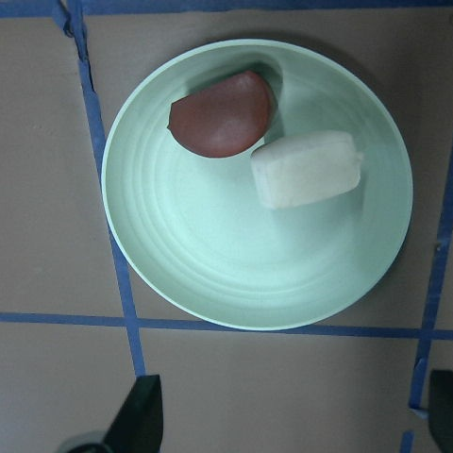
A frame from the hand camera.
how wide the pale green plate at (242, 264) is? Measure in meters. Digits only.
0.194
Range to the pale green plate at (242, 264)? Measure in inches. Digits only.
12.8
